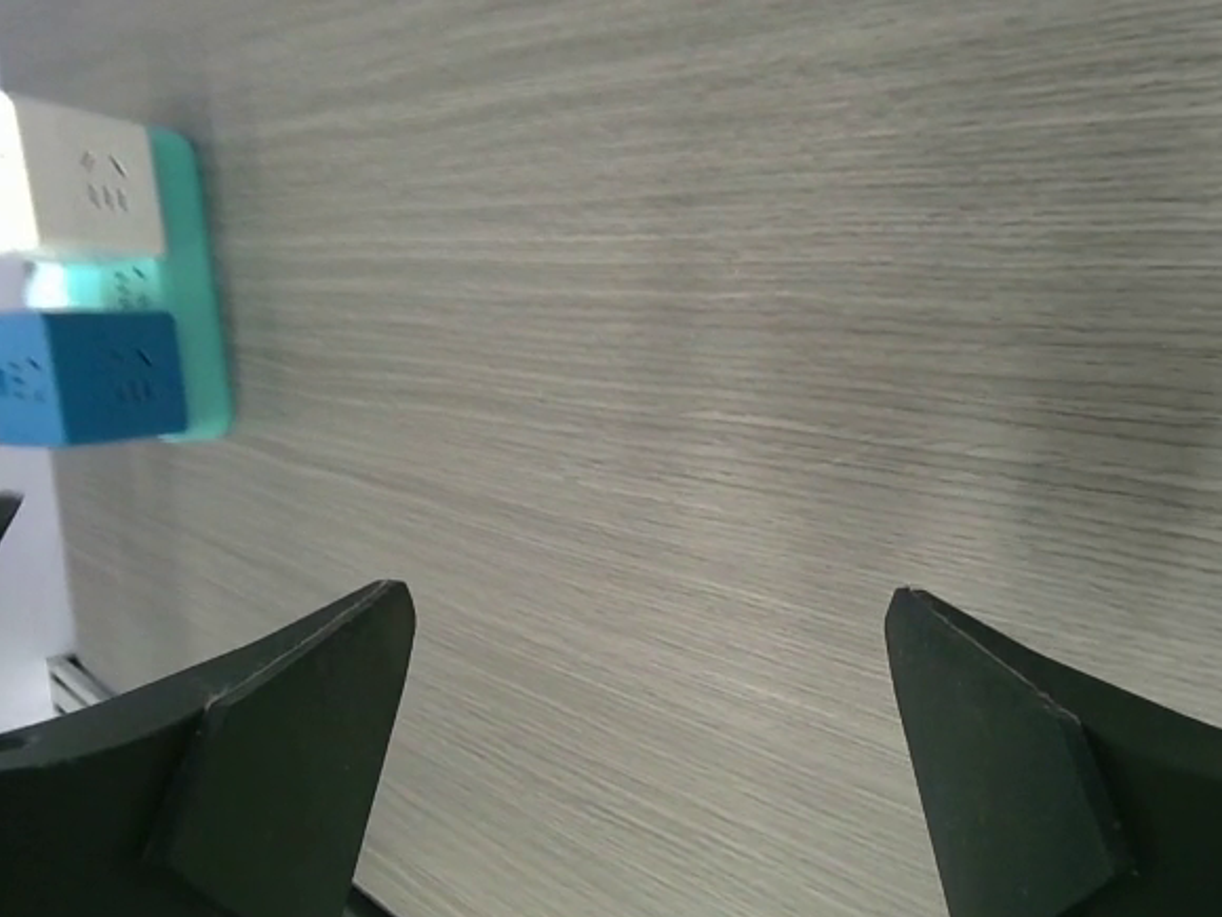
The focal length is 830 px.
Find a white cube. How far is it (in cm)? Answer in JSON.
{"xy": [70, 178], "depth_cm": 34.8}
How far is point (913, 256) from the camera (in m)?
0.205
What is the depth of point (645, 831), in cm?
29.8
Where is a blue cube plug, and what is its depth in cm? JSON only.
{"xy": [74, 378], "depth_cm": 35.5}
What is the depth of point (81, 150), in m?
0.352
